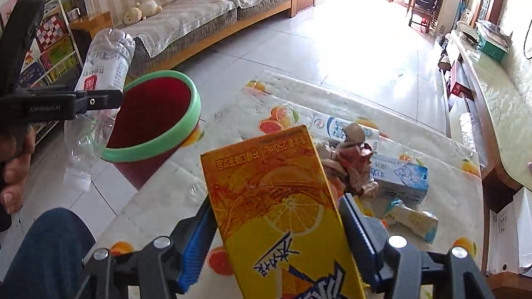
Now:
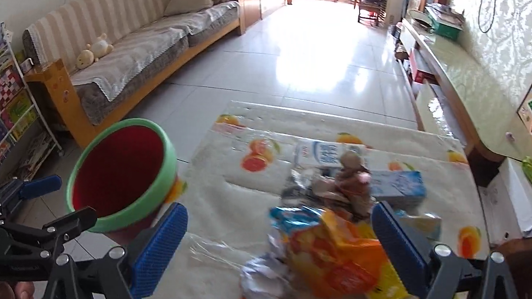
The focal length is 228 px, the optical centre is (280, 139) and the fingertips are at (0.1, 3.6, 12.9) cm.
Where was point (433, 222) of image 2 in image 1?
[428, 221]
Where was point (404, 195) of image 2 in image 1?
[404, 185]
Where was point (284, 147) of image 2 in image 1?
[302, 118]
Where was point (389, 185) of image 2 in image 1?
[392, 172]
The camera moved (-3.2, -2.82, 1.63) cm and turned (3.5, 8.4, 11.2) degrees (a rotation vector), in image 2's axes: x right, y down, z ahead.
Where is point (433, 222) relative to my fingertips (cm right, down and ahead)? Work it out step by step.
In image 1: (428, 221)
Lens distortion: too large to triangulate
Depth by eye ≈ 24.7 cm
Right of the camera ≈ 21.2 cm
Down from the camera ≈ 11.5 cm
From the fingertips = (right, down, depth) - fingertips = (21.2, 11.5, 24.7) - (0.1, 3.6, 12.9) = (21.1, 7.9, 11.8) cm
Between the fingers? no
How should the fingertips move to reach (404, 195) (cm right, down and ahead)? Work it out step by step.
In image 1: (404, 185)
Lens distortion: large, but it mostly cancels out here
Corrected for the turn = (404, 185) rotated by (-3.5, -8.4, -11.2) degrees = (372, 175)
Shift in x = 372 - 404 = -32 px
Pixels from centre = 372 - 280 = 92 px
Depth = (focal length * move right - pixels from centre * move ahead) / shift = (228 * (-3.2) - 92 * 1.63) / (-32) = (-729.6 - 149.96) / (-32) = -879.56 / (-32) = 27.5 cm
Right of the camera ≈ 17.3 cm
Down from the camera ≈ 7.8 cm
From the fingertips = (right, down, depth) - fingertips = (17.3, 7.8, 27.5) - (0.1, 3.6, 12.9) = (17.2, 4.2, 14.6) cm
Between the fingers? no
